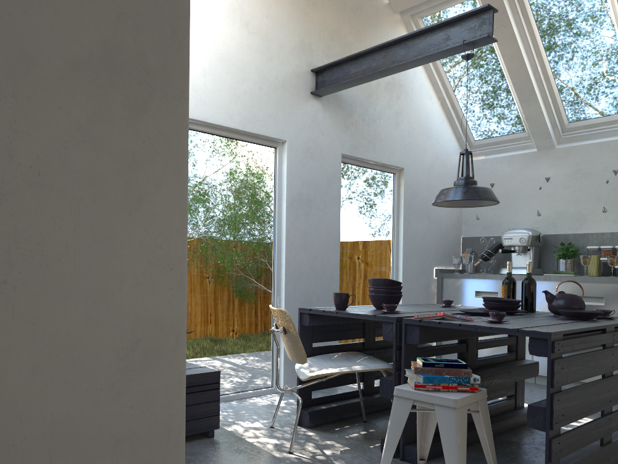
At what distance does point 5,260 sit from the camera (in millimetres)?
1345

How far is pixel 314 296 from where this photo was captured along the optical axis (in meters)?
4.79

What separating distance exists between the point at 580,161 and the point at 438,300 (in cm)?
194

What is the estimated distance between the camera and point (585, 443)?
274 centimetres

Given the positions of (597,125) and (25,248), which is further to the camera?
(597,125)

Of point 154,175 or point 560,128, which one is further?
point 560,128

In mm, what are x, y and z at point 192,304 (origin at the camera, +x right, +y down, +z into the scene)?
(-875, 541, 3971)

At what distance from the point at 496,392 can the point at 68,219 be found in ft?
10.5

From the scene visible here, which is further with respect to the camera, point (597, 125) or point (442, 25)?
point (597, 125)

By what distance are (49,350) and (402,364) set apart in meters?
2.06

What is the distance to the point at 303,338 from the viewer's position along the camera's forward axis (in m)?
3.60

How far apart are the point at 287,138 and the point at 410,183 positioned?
70.4 inches

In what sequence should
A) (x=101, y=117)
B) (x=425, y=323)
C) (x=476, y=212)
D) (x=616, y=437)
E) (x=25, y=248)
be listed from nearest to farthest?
(x=25, y=248) < (x=101, y=117) < (x=425, y=323) < (x=616, y=437) < (x=476, y=212)

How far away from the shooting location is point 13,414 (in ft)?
4.37

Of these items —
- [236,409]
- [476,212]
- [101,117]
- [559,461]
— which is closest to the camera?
[101,117]

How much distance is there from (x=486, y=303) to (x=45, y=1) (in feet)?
10.1

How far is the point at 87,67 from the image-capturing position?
1547 millimetres

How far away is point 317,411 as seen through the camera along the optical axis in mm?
3554

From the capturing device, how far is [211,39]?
4.10 meters

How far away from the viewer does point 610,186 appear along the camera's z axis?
5.61m

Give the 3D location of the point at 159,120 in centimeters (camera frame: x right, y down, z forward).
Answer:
(-47, -36, 171)

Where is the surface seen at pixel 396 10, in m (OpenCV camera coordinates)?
(0.88, -2.19, 5.75)

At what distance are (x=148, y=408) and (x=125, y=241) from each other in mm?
532
